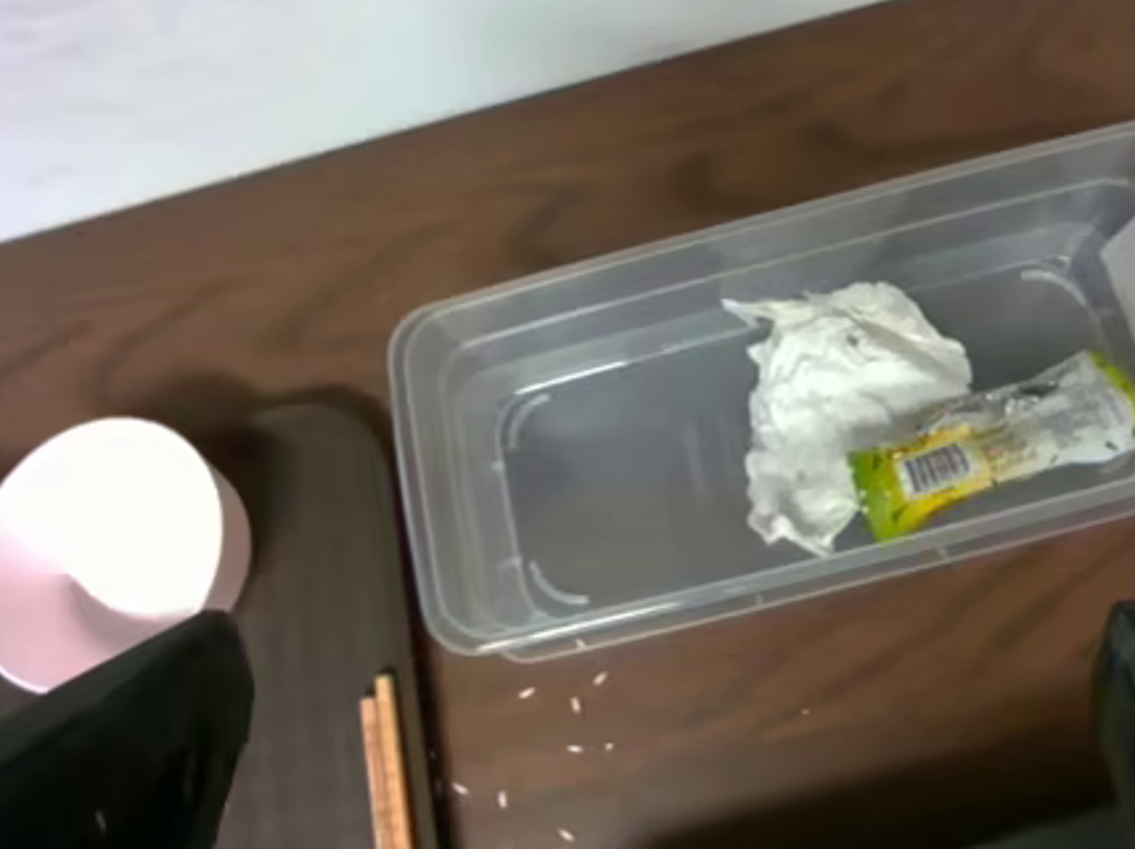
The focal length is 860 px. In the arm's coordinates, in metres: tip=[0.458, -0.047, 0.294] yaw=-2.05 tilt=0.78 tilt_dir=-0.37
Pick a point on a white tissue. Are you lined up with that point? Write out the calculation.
White tissue: at (858, 363)
Going straight down, the gripper lands at: (735, 683)
Gap right in the image ≈ 0.059 m
Gap up in the image ≈ 0.133 m
Image right, in the arm's axes = (cos(yaw), sin(yaw)) = (cos(-2.05), sin(-2.05)) = (-0.461, -0.887)
Image up, in the arm's axes = (-sin(yaw), cos(yaw)) = (0.887, -0.461)
Move = gap right × image right + gap up × image up = 0.059 × (-0.461, -0.887) + 0.133 × (0.887, -0.461) = (0.091, -0.114) m
New position = tip + move = (0.458, -0.047) + (0.091, -0.114) = (0.549, -0.161) m
Length of the move = √(0.091² + (-0.114)²) = 0.146 m
Lined up (within 0.02 m)? 0.146 ≥ 0.02, so no
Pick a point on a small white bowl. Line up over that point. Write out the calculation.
Small white bowl: at (112, 535)
Going straight down, the gripper lands at: (735, 683)
Gap right in the image ≈ -0.298 m
Gap up in the image ≈ 0.065 m
Image right, in the arm's axes = (cos(yaw), sin(yaw)) = (cos(-2.05), sin(-2.05)) = (-0.461, -0.887)
Image up, in the arm's axes = (-sin(yaw), cos(yaw)) = (0.887, -0.461)
Move = gap right × image right + gap up × image up = -0.298 × (-0.461, -0.887) + 0.065 × (0.887, -0.461) = (0.195, 0.234) m
New position = tip + move = (0.458, -0.047) + (0.195, 0.234) = (0.653, 0.187) m
Length of the move = √(0.195² + 0.234²) = 0.305 m
Lined up to begin with (within 0.02 m)? 0.305 ≥ 0.02, so no
